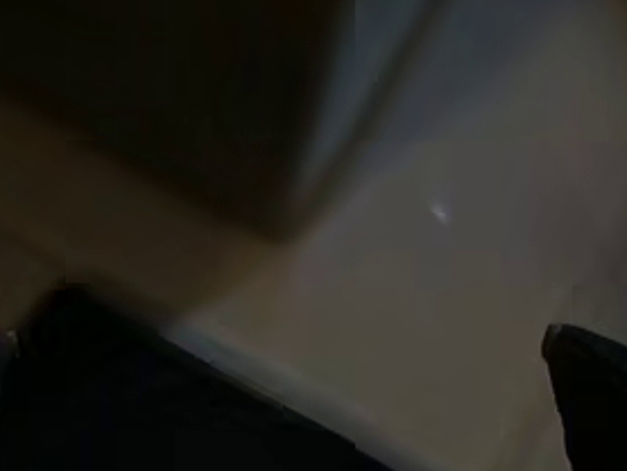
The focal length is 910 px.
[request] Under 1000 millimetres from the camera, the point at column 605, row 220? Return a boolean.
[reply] True
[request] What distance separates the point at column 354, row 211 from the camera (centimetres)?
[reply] About 72.8 centimetres.
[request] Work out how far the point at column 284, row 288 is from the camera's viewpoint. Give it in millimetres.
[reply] Depth: 700 millimetres.
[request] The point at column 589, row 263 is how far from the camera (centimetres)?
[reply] 74.5 centimetres, roughly.
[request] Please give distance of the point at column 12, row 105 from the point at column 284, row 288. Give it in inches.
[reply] Around 10.8 inches, point to point.
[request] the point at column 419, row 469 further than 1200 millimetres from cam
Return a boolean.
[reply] False
